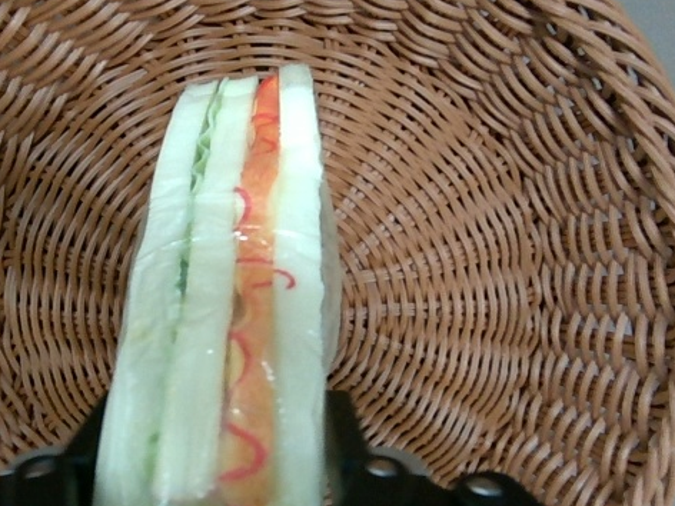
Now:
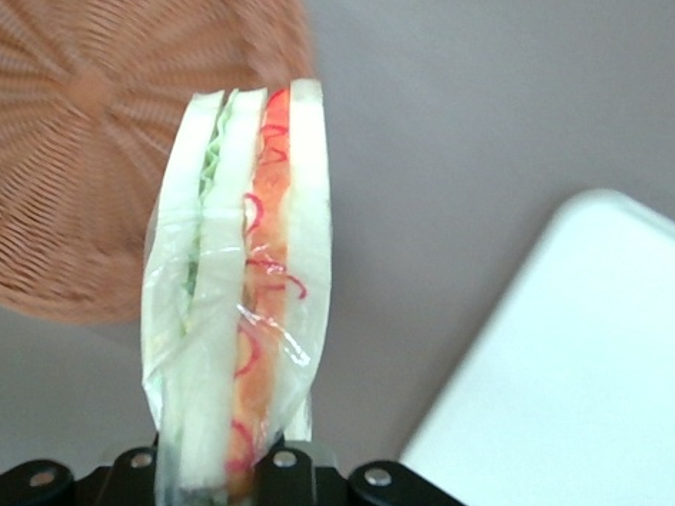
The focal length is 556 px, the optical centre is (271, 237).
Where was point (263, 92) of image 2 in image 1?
moved
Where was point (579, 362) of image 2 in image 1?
out of view
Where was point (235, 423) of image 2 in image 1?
moved
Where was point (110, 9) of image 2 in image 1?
[339, 183]
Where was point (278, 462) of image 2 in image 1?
on the gripper
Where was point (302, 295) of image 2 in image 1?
moved
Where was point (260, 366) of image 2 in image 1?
moved
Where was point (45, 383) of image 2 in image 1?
out of view
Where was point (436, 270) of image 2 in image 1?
out of view
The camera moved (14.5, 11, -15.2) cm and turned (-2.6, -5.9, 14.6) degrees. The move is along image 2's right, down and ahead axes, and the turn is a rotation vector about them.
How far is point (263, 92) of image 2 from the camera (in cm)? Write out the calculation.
Match in image 1: it moved, so can't triangulate
Depth: about 17.8 cm
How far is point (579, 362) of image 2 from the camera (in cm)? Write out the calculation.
Match in image 1: out of view, so can't triangulate
Depth: about 39.2 cm
